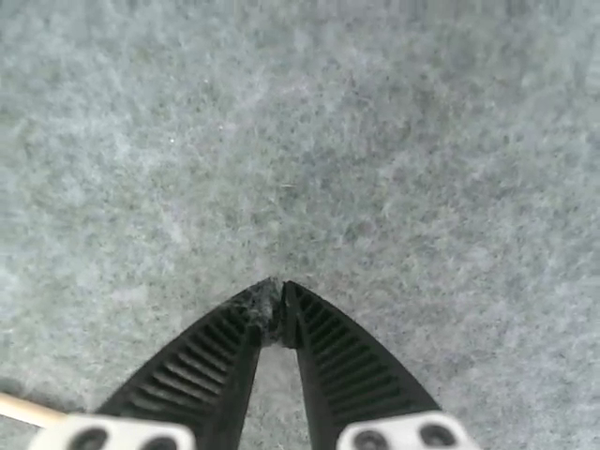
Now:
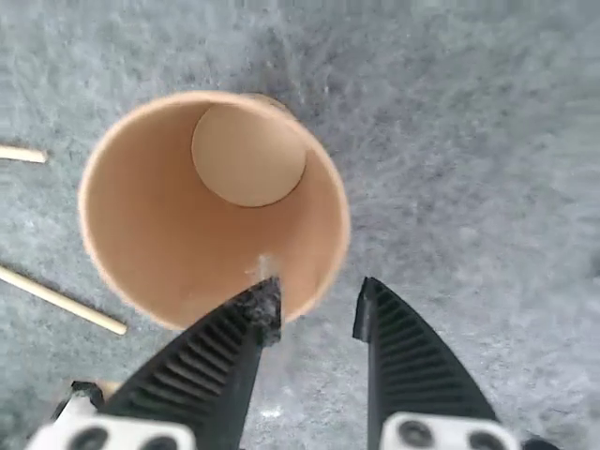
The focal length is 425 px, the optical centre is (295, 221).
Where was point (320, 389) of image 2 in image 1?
out of view
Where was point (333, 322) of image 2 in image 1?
[486, 365]
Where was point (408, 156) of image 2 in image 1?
[565, 64]
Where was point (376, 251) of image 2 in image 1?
[539, 231]
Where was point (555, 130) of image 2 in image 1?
out of view
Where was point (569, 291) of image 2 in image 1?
out of view
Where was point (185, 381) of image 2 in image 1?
on the gripper
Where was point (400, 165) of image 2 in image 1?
[556, 81]
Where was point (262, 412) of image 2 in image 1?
out of view
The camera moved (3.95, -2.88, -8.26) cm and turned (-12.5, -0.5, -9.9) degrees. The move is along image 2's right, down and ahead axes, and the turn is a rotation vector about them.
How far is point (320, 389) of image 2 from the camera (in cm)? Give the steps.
Match in image 1: out of view, so can't triangulate
Depth ≈ 25.8 cm
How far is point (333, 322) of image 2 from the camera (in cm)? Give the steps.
Match in image 1: (486, 365)
Lens distortion: small
With the camera's turn undone = (486, 365) rotated by (12.5, 0.5, 9.9) degrees = (461, 297)
Disparity in x = 461 − 333 = 128 px
Pixels from centre = 461 − 295 = 166 px
Depth = (focal length × move right − pixels from centre × move ahead) / disparity = (425 × 3.95 − 166 × (-8.26)) / 128 = (1678.75 − (-1371.16)) / 128 = 3049.91 / 128 = 23.8 cm
